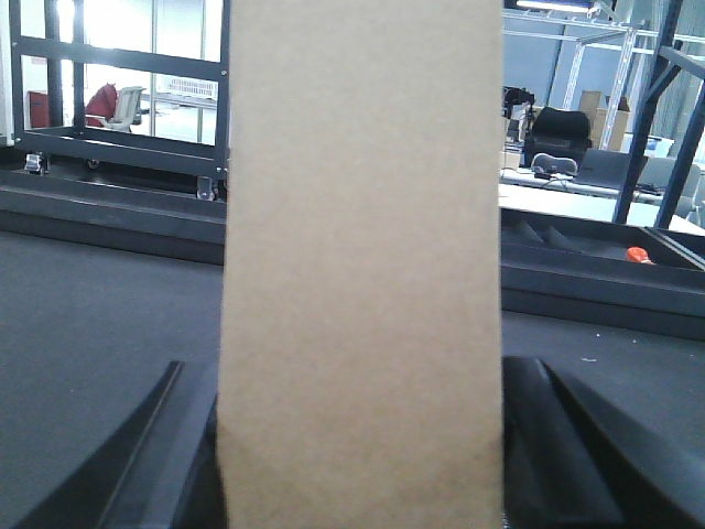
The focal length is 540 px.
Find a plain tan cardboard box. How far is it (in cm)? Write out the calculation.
Location: (361, 254)
Edges: (225, 264), (499, 264)
Size in pixels = 499 − 225 = 274 px
Real size ≈ 4.9 cm
Depth = focal length × real size / size in pixels = 540 × 4.9 / 274 = 9.7 cm
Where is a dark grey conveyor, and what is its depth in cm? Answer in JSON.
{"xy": [99, 319], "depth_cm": 71.7}
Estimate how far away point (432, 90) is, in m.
0.10
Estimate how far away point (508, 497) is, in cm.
9.1
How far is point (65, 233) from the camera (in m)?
1.01
